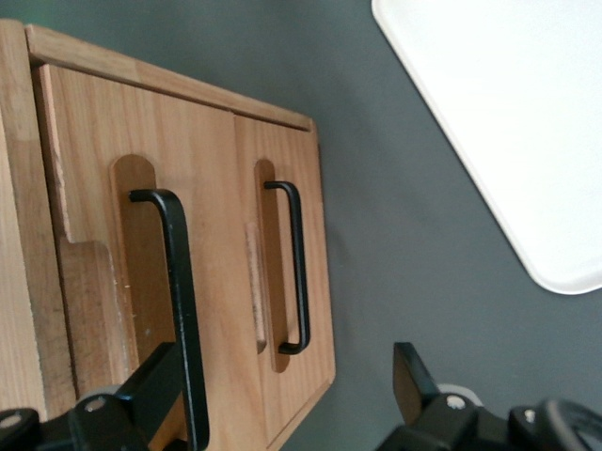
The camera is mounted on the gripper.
Compared with the spot at pixel (293, 113), is the spot at pixel (229, 390) closer to the camera?
A: Yes
B: No
A
Compared with the spot at pixel (192, 150), is the spot at pixel (35, 184) closer to the camera?
A: Yes
B: No
A
Compared with the spot at pixel (148, 239), is the spot at pixel (4, 269) closer to the camera?
A: Yes
B: No
A
What depth would a depth sensor at the camera report for the spot at pixel (285, 299)?
A: 0.519m
B: 0.369m
B
How far off is the spot at pixel (148, 239) from the spot at pixel (293, 113)?
A: 0.243m
B: 0.120m
A
how far the spot at pixel (4, 269) from the spot at pixel (229, 390)
A: 0.182m
B: 0.054m
C: 0.099m
D: 0.029m
A
